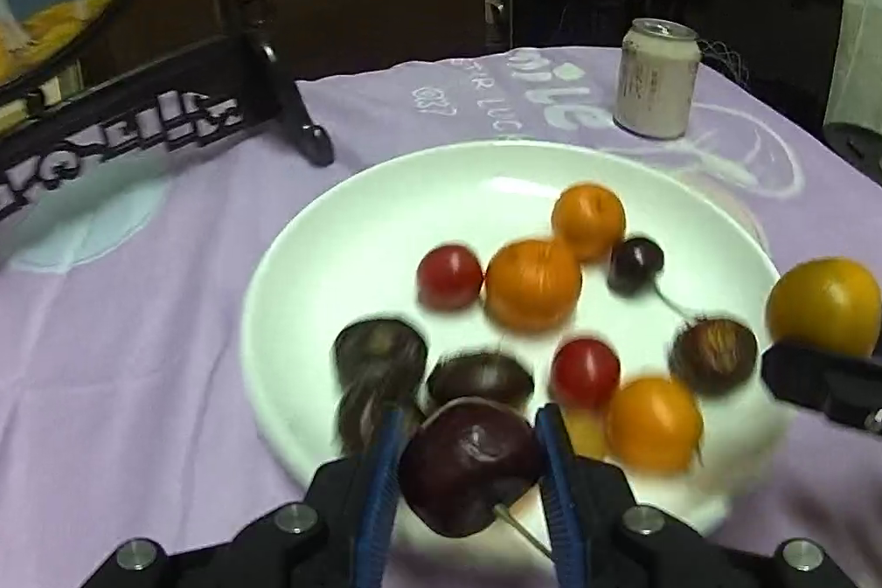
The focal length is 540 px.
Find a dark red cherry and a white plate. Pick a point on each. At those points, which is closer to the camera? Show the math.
Dark red cherry: at (472, 466), depth ~ 10.4 cm
White plate: at (328, 268), depth ~ 27.0 cm
Depths: 10.4 < 27.0
Answer: dark red cherry
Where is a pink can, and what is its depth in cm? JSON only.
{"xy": [656, 89], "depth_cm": 38.6}
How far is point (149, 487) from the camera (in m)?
0.189
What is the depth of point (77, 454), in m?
0.198
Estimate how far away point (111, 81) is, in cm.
29.8
